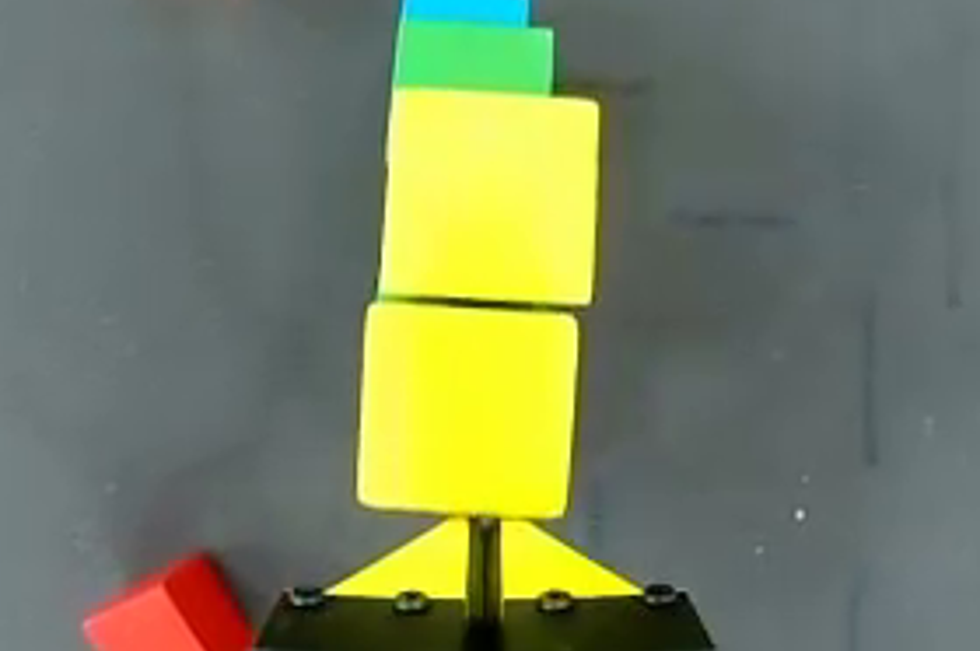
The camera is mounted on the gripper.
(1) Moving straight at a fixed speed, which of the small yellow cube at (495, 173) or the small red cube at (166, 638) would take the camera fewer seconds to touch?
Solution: the small yellow cube
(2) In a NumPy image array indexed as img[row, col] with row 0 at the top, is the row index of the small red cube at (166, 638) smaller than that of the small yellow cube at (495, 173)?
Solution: no
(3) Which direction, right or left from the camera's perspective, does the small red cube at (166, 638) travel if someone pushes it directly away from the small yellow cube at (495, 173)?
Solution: left
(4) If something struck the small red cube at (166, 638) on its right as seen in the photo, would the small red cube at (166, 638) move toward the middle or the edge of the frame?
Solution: the edge
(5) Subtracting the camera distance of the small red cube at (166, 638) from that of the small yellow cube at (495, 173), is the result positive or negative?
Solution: negative
